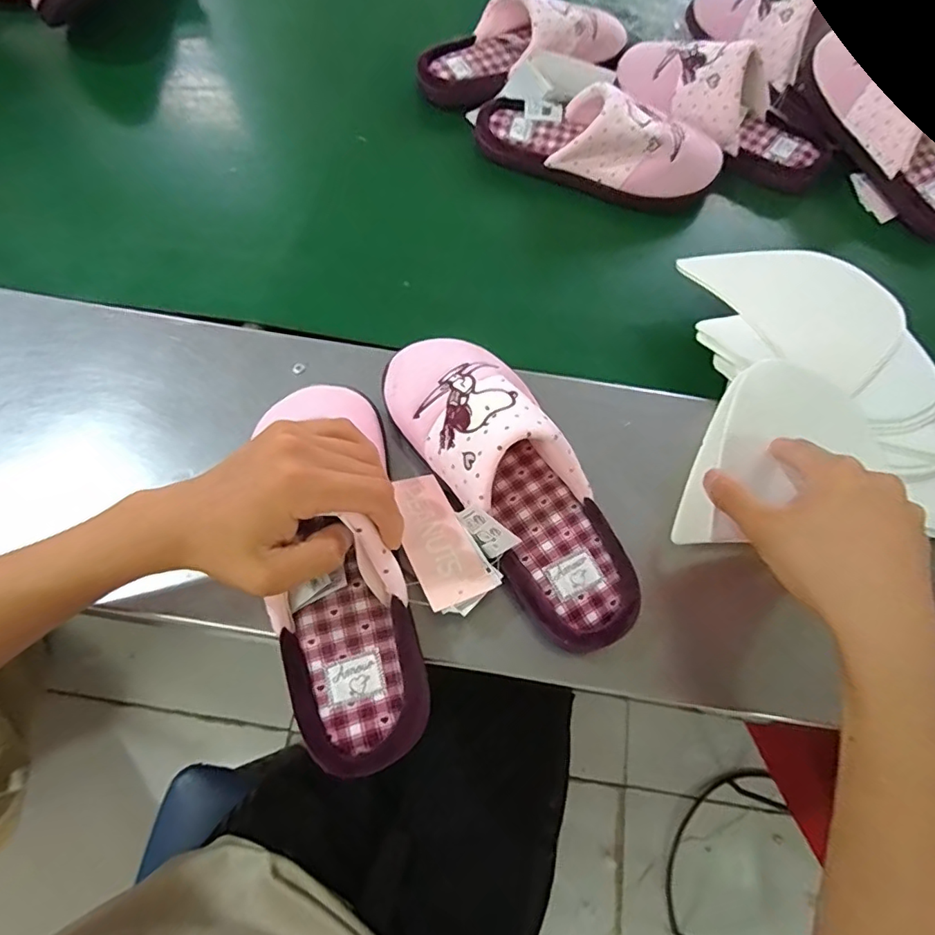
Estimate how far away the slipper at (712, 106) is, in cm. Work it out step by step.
Edges: (633, 44), (818, 177)
True size parallel to the image plane ~ 23.8 cm
Size in pixels = sqrt((818 - 633)**2 + (177 - 44)**2) = 228 px
Focal length ~ 540 px
Distance = focal length * true size / size in pixels = 540 * 23.8 / 228 = 56.4 cm
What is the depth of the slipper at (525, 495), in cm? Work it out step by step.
Edges: (420, 340), (624, 637)
True size parallel to the image plane ~ 24.8 cm
Size in pixels = sqrt((624 - 420)**2 + (637 - 340)**2) = 360 px
Distance = focal length * true size / size in pixels = 540 * 24.8 / 360 = 37.2 cm
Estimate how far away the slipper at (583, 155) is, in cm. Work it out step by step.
Edges: (487, 102), (716, 179)
True size parallel to the image plane ~ 24.8 cm
Size in pixels = sqrt((716 - 487)**2 + (179 - 102)**2) = 242 px
Distance = focal length * true size / size in pixels = 540 * 24.8 / 242 = 55.3 cm
